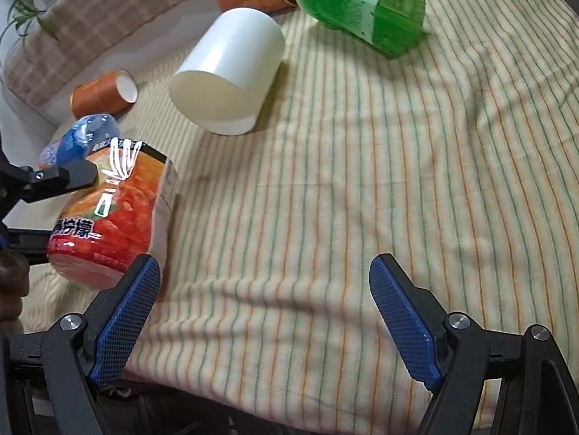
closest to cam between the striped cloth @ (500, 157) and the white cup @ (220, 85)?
The striped cloth.

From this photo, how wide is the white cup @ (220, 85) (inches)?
2.6in.

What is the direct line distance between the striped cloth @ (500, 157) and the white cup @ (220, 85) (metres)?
0.181m.

